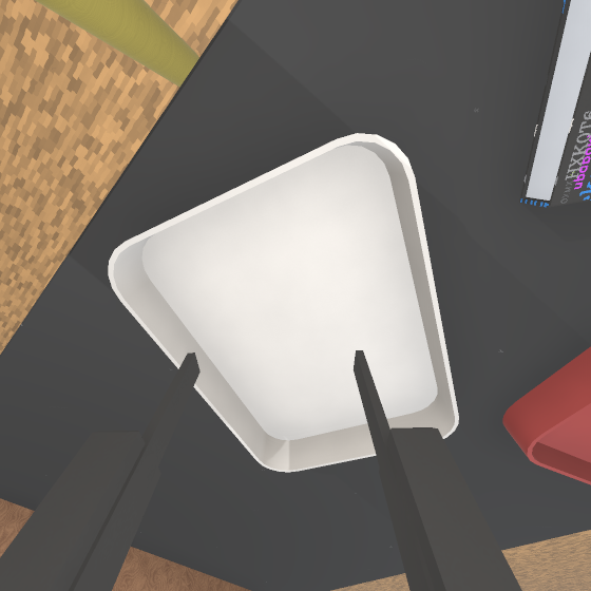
Query: Quick check: how far is pixel (326,228) from the tray seen at (301,303)?
Result: ~2.0 inches
Query: For the log: distance between pixel (551,31) and pixel (490,220)?
Result: Approximately 3.0 inches.
Query: Estimate the distance from the camera to pixel (490,220).
Result: Roughly 5.6 inches.
Query: For this image, is pixel (326,228) less than 2.6 inches away from the camera?
Result: no
Query: Where along the depth axis is the tray seen at (301,303), counting from the camera?
Result: Roughly 6.6 inches from the viewpoint.
Query: farther from camera: pixel (579,498) than pixel (570,364)?
Result: yes
Query: How far does the camera sit from pixel (322,236)?
Result: About 5.7 inches from the camera.
Query: Pixel (515,255) vs pixel (551,31): how much deeper into the scene is the first?
Result: Just about 1.8 inches.
